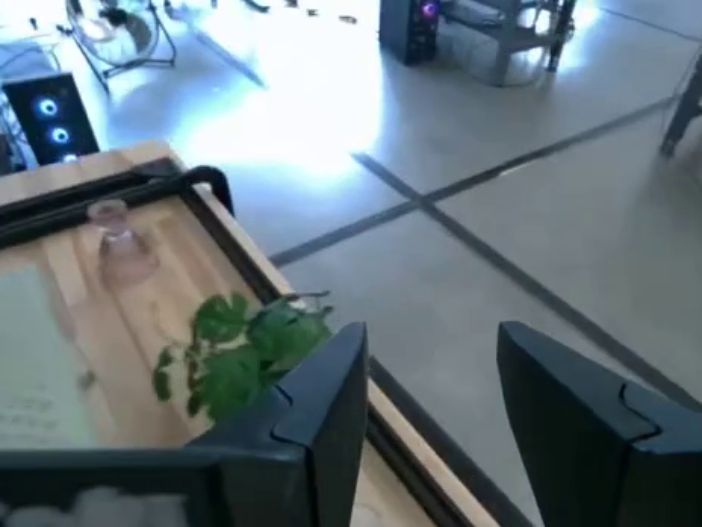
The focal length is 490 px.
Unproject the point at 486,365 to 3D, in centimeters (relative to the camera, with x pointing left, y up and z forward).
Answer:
(-43.3, -32.6, 153.7)

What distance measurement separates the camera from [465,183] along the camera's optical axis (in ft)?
7.57

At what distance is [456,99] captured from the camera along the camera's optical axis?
9.787 feet

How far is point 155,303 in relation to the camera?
0.60m

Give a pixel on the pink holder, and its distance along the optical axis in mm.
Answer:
[120, 244], 629 mm

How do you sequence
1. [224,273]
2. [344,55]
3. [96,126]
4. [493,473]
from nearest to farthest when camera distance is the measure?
1. [224,273]
2. [493,473]
3. [96,126]
4. [344,55]

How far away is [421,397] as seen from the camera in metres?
1.46

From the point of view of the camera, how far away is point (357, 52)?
3.54 m

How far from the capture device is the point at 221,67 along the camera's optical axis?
10.853 feet

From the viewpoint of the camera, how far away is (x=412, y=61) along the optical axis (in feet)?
11.13

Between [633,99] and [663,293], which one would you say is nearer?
[663,293]

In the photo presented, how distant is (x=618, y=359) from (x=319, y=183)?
1444 millimetres

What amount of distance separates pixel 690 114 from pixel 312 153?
6.443ft

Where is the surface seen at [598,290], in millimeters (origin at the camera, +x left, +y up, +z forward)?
(-936, -100, 1780)

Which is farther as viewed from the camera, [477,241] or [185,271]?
[477,241]

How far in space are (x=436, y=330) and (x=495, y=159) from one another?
1.21 m

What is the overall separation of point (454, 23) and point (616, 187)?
1799mm

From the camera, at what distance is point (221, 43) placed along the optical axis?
363.5 centimetres
